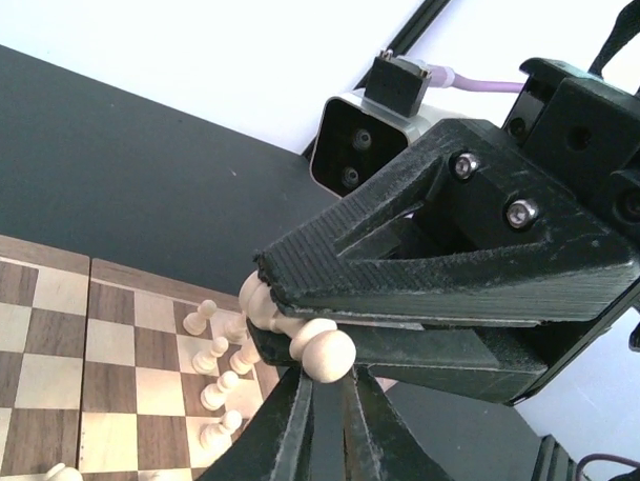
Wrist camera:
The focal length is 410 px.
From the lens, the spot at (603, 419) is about 64.8cm away.
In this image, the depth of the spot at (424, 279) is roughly 8.7cm.
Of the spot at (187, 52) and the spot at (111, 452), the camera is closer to the spot at (111, 452).
